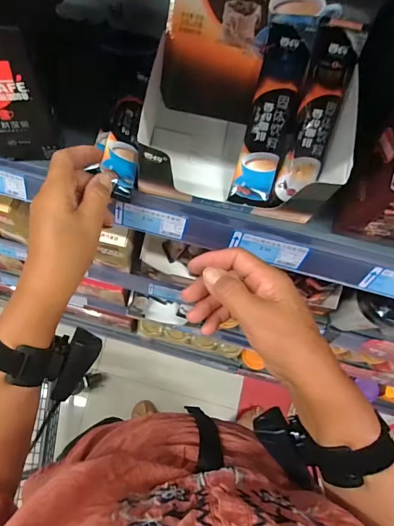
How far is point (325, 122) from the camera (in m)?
0.339
